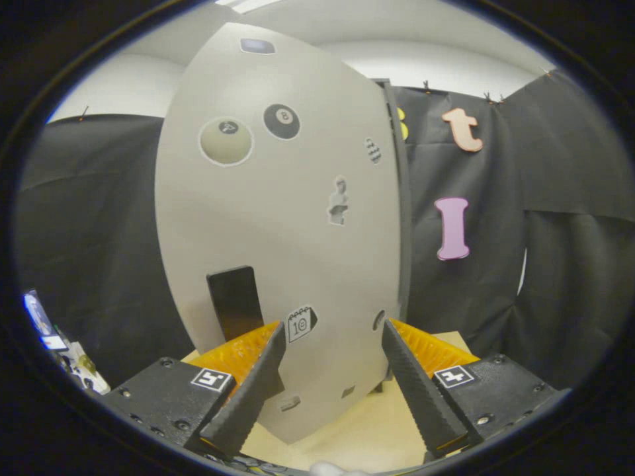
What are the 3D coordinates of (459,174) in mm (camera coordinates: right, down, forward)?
(594, -318, 737)

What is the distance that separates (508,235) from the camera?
692 mm

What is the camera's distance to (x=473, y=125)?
677mm

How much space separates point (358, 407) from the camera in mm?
400

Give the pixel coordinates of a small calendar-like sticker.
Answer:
(300, 323)

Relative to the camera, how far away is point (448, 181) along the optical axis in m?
0.754

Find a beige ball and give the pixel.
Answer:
(226, 140)

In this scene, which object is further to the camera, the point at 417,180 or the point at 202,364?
the point at 417,180

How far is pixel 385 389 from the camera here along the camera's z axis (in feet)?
1.532

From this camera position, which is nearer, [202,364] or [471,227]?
[202,364]

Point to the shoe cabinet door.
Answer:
(280,225)

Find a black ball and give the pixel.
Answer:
[282, 121]

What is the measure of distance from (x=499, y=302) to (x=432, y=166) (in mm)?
795

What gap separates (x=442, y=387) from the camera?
2.24 inches

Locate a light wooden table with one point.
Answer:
(360, 432)

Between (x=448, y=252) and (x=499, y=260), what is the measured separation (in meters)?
0.287

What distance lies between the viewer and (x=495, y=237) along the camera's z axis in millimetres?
713

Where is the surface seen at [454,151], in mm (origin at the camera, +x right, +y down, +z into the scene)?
(585, -441, 728)

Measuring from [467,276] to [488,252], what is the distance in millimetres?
160

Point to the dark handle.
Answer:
[235,301]

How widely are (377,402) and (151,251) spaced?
1.160 metres

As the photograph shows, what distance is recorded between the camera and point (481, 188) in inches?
28.07
